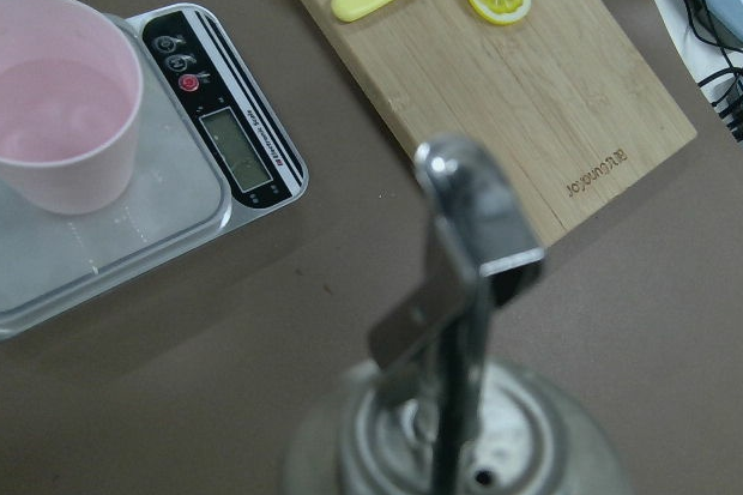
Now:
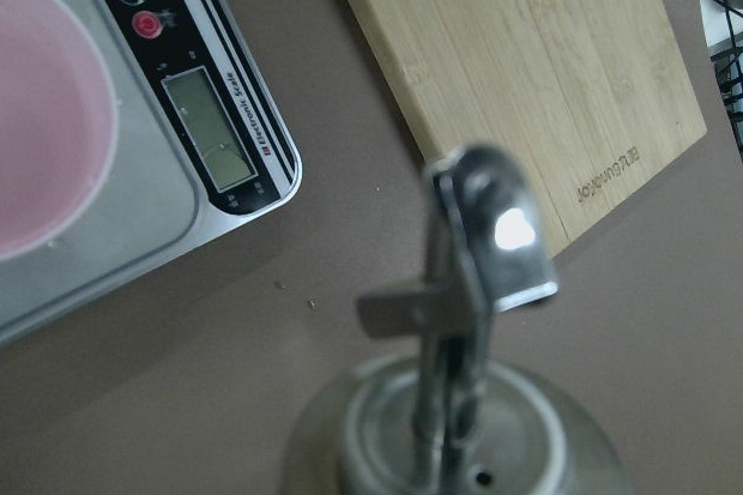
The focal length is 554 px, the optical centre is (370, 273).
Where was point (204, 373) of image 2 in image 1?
[238, 342]
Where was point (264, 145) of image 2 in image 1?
[277, 158]
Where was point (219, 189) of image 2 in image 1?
[243, 190]
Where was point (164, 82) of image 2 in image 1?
[201, 118]
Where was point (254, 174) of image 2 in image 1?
[270, 179]
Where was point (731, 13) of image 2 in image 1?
[727, 50]
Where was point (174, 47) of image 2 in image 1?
[208, 97]
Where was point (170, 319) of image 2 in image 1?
[211, 298]
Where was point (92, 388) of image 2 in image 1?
[149, 351]
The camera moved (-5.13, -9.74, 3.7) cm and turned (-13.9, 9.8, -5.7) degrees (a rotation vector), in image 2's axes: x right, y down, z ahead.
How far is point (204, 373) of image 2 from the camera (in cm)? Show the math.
Match in image 1: (238, 342)
Lens distortion: small
With the camera's turn undone = (238, 342) rotated by (13.9, -9.8, 5.7) degrees = (132, 188)
Shift in y = 188 - 373 = -185 px
Pixels from centre = 188 - 273 = -85 px
Depth = (focal length * move down - pixels from centre * move ahead) / shift = (554 * (-9.74) - (-85) * 3.7) / (-185) = (-5395.96 - (-314.5)) / (-185) = -5081.46 / (-185) = 27.5 cm
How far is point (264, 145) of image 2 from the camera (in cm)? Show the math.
Match in image 1: (277, 158)
Lens distortion: small
With the camera's turn undone = (277, 158) rotated by (13.9, -9.8, 5.7) degrees = (183, -18)
Shift in y = -18 - 145 = -163 px
Pixels from centre = -18 - 273 = -291 px
Depth = (focal length * move down - pixels from centre * move ahead) / shift = (554 * (-9.74) - (-291) * 3.7) / (-163) = (-5395.96 - (-1076.7)) / (-163) = -4319.26 / (-163) = 26.5 cm
